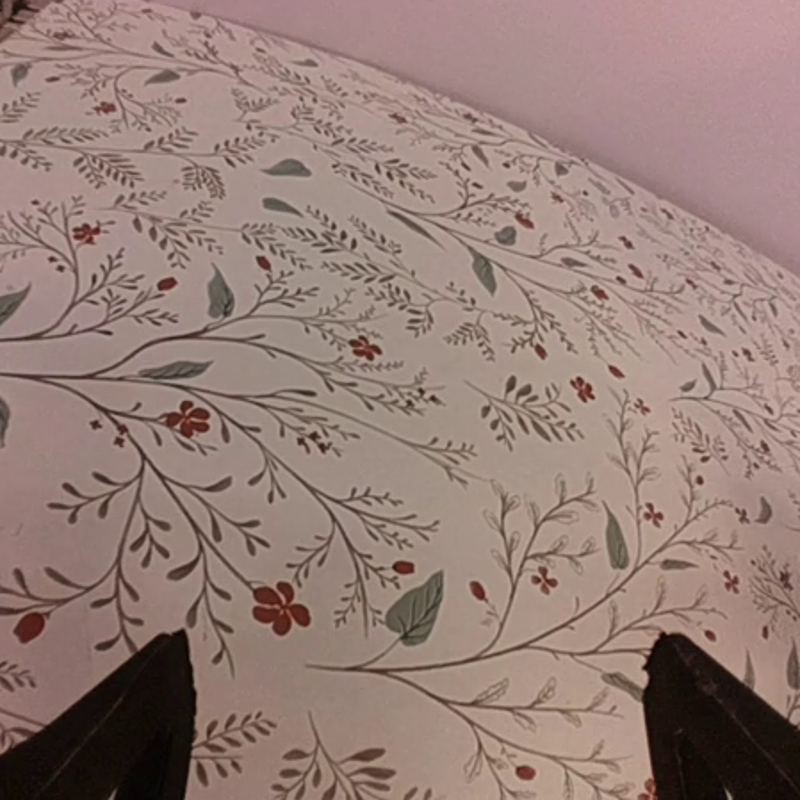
Prompt: how much left or right till im lined up with the floral cloth at <259, 350>
I need it in inches.
Response: Left 2.6 inches

Prompt: What's the depth of the floral cloth at <259, 350> in this frame (inches)?
Response: 9.6 inches

